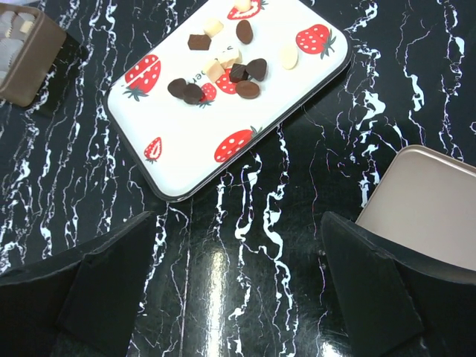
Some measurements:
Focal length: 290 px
1. How far should the end effector advance along its axis to be level with the chocolate near 238,71 (m)? No need to be exact. Answer in JSON.
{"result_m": 0.33}
2. How far are you from the flat tan lid near 424,209? Measure from the fingertips. I need it in m. No need to be exact. Answer in JSON.
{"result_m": 0.28}
3. What's the lateral misalignment of the tray near 187,159 relative to the jaws (m)? No need to be exact. Answer in JSON. Count right as positive.
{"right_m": -0.08}
4. How far to go forward till I'm level with the tray near 187,159 (m)? No need to be exact. Answer in JSON.
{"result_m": 0.23}
